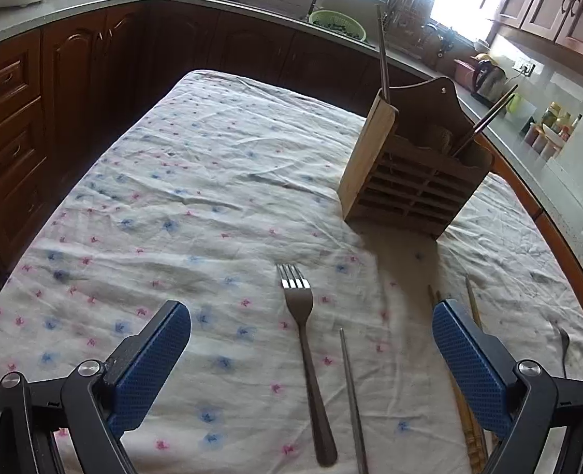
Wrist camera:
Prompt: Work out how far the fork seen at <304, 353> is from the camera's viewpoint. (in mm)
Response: 232mm

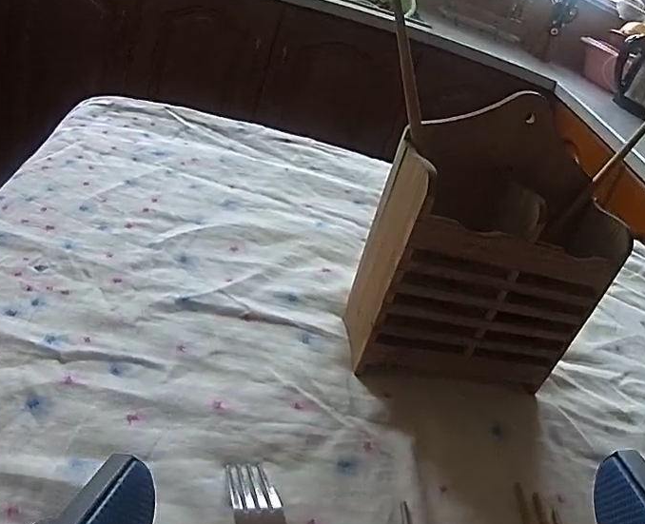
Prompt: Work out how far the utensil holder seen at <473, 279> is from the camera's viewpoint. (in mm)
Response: 331mm

